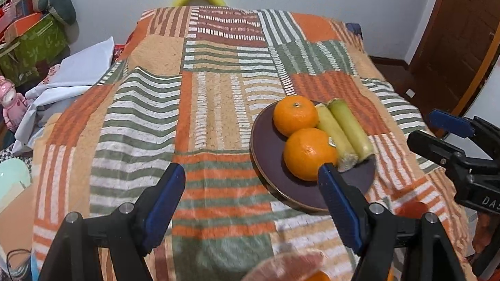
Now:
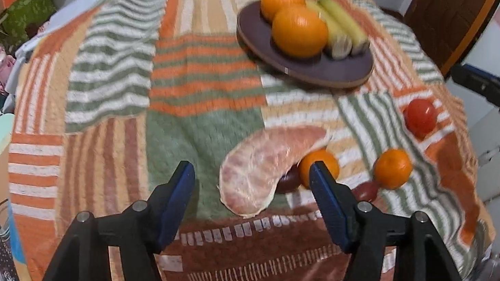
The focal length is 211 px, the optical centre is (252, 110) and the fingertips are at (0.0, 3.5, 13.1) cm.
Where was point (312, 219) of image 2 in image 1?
out of view
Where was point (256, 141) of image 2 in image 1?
[266, 270]
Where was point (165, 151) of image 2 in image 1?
[189, 271]
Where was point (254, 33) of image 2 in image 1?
[266, 153]
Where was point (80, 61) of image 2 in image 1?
[99, 165]
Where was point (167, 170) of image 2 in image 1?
out of view
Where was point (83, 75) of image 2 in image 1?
[104, 180]
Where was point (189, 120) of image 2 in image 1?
[208, 242]
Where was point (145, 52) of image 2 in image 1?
[163, 168]
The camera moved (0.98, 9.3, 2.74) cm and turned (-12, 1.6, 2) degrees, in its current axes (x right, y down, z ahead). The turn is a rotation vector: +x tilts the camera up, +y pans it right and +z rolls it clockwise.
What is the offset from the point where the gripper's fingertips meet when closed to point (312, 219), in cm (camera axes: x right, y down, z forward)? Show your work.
Same point in image 1: out of view, so can't triangulate
Depth ≈ 13.6 cm
Right of the camera ≈ 4.4 cm
Down from the camera ≈ 8.1 cm
Offset = (right, down, depth) - fingertips = (4.4, 8.1, 13.6) - (0.0, 3.5, 13.1) = (4.4, 4.6, 0.5) cm
Would closing now pinch that exact spot? no
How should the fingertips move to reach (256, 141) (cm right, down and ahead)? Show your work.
Same point in image 1: (266, 270)
Lens distortion: too large to triangulate
Depth ≈ 15.8 cm
Right of the camera = (x - centre x) × depth / focal length = (256 - 252) × 15.8 / 211 = 0.3 cm
Down from the camera = (y - centre y) × depth / focal length = (141 - 110) × 15.8 / 211 = 2.3 cm
Offset = (right, down, depth) - fingertips = (0.3, 2.3, 15.8) - (0.0, 3.5, 13.1) = (0.3, -1.2, 2.7) cm
Would closing now pinch that exact spot? no
